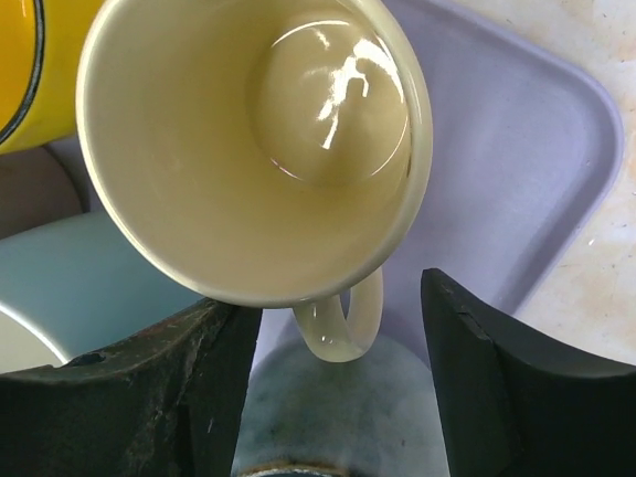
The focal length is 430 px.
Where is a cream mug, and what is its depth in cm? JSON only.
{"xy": [254, 115], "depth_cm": 15.1}
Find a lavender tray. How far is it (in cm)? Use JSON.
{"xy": [528, 131], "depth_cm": 17.3}
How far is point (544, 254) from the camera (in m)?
0.187
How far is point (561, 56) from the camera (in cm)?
16.5
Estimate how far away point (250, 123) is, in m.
0.152
